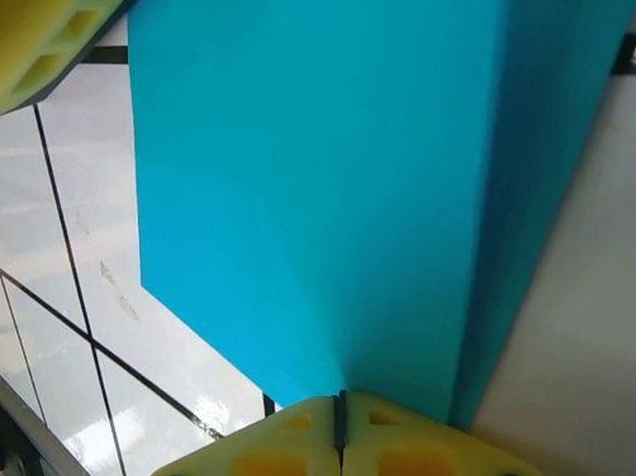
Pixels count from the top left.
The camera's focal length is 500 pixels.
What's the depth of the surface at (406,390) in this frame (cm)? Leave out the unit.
8.3
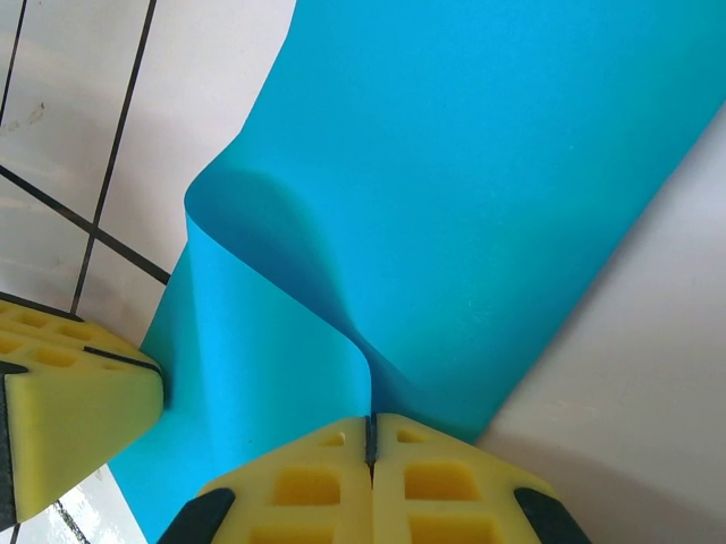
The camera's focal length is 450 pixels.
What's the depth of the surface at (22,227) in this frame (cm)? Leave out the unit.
19.0
